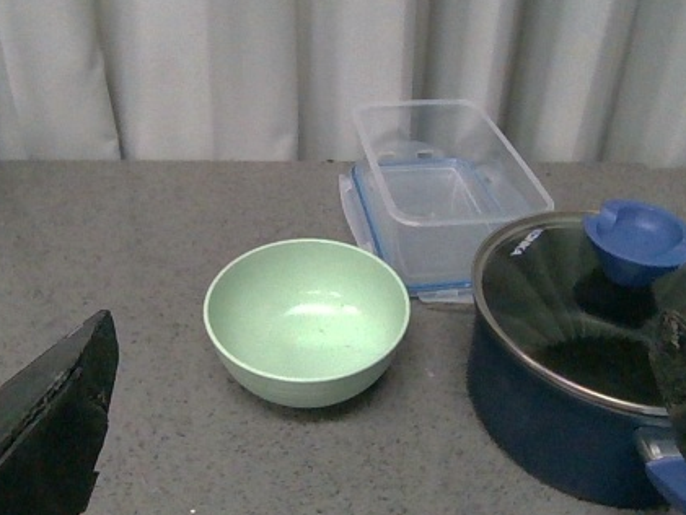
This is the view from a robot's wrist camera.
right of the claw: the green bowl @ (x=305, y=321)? No
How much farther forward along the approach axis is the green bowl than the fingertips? 29.1 centimeters
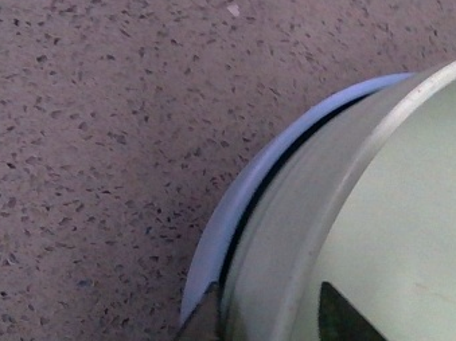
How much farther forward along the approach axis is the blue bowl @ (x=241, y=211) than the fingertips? 1.7 centimeters
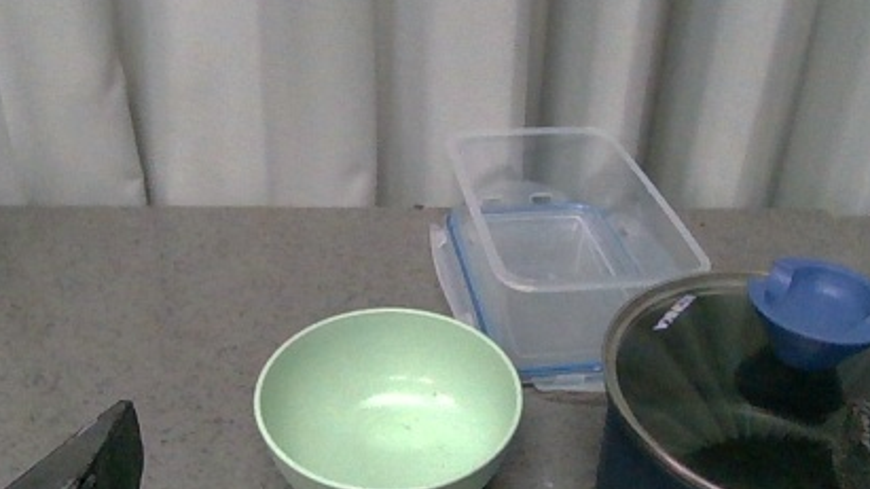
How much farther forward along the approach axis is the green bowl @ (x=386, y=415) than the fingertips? 29.2 centimeters
